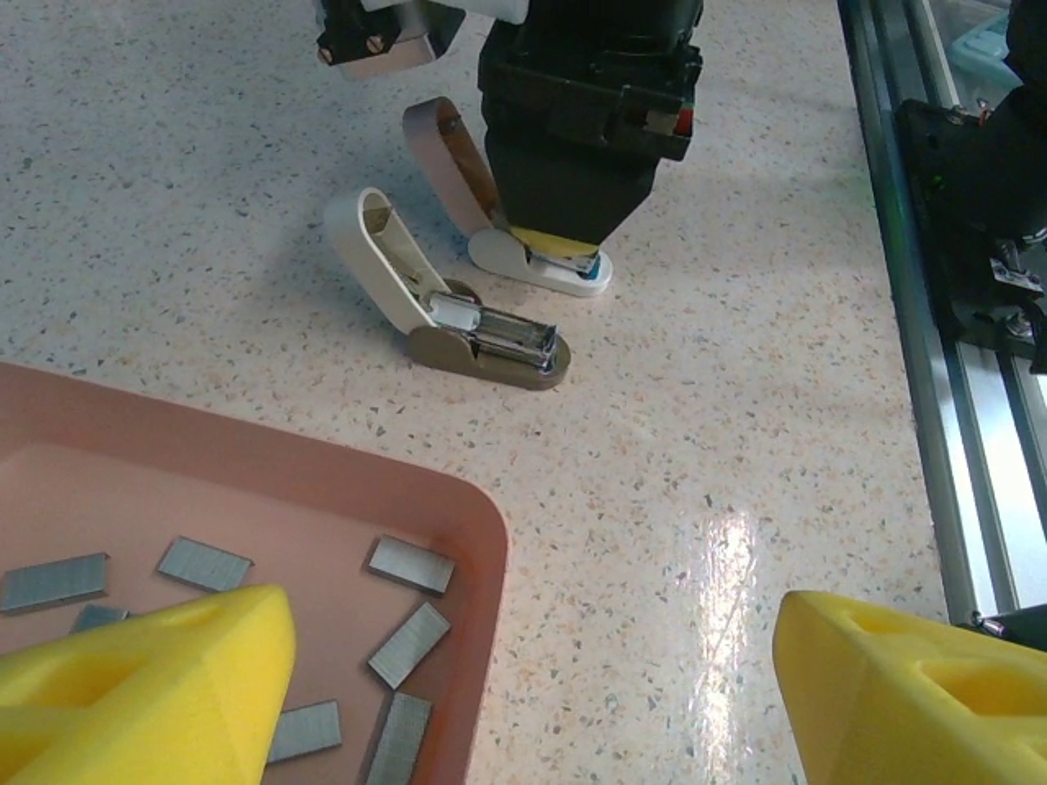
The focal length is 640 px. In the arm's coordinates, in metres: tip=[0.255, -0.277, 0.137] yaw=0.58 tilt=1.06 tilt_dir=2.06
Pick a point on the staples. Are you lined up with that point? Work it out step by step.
Staples: pixel (411, 565)
Going straight down, the gripper lands at: (480, 701)
Offset right in the picture ≈ -0.023 m
Offset up in the picture ≈ 0.046 m
Picture right, in the arm's axes = (cos(yaw), sin(yaw)) = (cos(0.58), sin(0.58)) = (0.836, 0.548)
Picture up, in the arm's axes = (-sin(yaw), cos(yaw)) = (-0.548, 0.836)
Move = offset right × picture right + offset up × picture up = -0.023 × (0.836, 0.548) + 0.046 × (-0.548, 0.836) = (-0.044, 0.026) m
New position = tip + move = (0.255, -0.277) + (-0.044, 0.026) = (0.211, -0.251) m
Length of the move = √((-0.044)² + 0.026²) = 0.051 m
Lined up (within 0.02 m)? 0.051 ≥ 0.02, so no
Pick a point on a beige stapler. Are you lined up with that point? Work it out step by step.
Beige stapler: pixel (475, 336)
Going straight down, the gripper lands at: (480, 701)
Offset right in the picture ≈ -0.007 m
Offset up in the picture ≈ 0.134 m
Picture right, in the arm's axes = (cos(yaw), sin(yaw)) = (cos(0.58), sin(0.58)) = (0.836, 0.548)
Picture up, in the arm's axes = (-sin(yaw), cos(yaw)) = (-0.548, 0.836)
Move = offset right × picture right + offset up × picture up = -0.007 × (0.836, 0.548) + 0.134 × (-0.548, 0.836) = (-0.079, 0.108) m
New position = tip + move = (0.255, -0.277) + (-0.079, 0.108) = (0.176, -0.169) m
Length of the move = √((-0.079)² + 0.108²) = 0.134 m
Lined up (within 0.02 m)? 0.134 ≥ 0.02, so no
